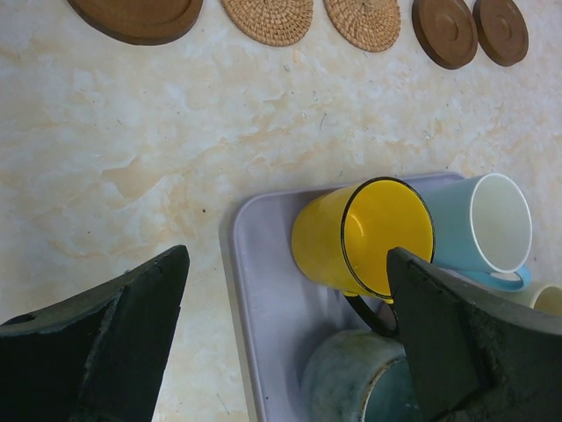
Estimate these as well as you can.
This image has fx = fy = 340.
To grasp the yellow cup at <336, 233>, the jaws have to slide right.
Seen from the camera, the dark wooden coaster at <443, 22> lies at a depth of 17.1 inches.
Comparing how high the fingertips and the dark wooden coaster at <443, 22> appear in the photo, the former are lower.
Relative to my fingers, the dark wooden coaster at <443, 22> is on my right.
